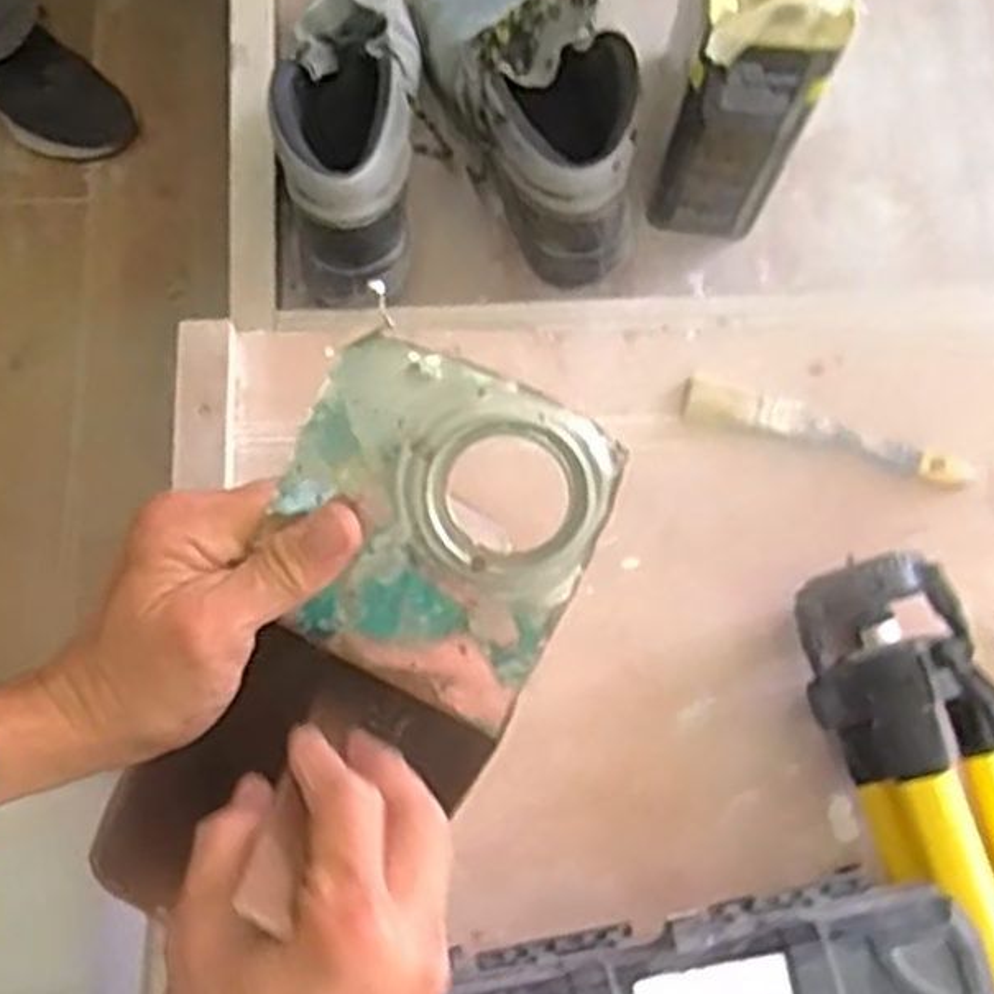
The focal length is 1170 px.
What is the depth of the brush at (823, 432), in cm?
71.1
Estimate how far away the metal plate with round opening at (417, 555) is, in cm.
37.9
